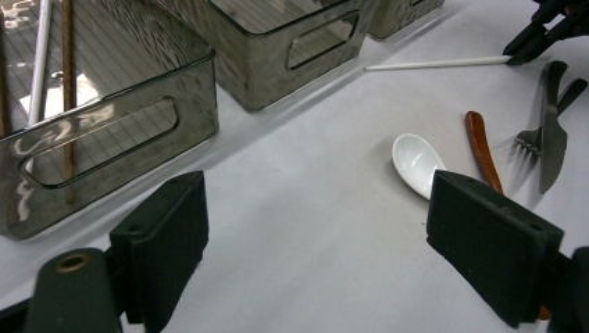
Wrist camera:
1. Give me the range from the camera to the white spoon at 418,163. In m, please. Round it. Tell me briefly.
Roughly 0.24 metres from the viewpoint.
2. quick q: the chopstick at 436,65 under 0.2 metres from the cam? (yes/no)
no
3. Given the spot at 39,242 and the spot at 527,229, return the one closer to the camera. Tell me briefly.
The nearer one is the spot at 527,229.
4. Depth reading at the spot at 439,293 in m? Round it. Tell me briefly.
I'd say 0.20 metres.
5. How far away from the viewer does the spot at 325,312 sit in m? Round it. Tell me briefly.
I'd estimate 0.18 metres.
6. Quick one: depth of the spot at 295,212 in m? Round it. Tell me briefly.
0.22 metres, roughly.
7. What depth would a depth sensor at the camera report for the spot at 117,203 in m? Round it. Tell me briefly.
About 0.20 metres.
